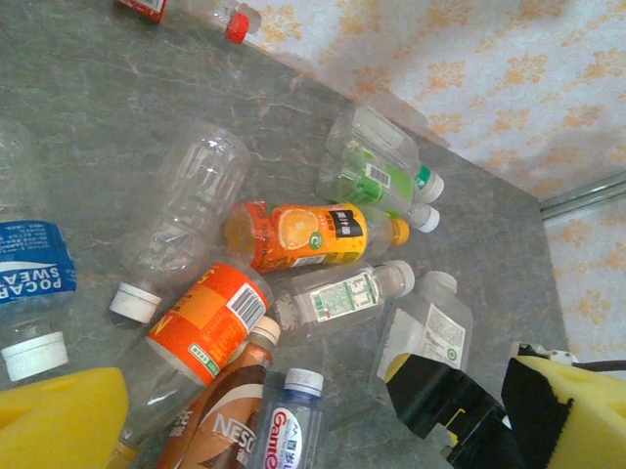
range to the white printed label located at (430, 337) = 16 inches
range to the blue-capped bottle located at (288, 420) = 12 inches
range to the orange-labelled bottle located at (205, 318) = 11 inches
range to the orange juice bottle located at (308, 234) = 14 inches
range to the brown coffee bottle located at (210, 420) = 10 inches
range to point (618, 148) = 24 inches
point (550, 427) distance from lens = 3 inches
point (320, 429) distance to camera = 12 inches
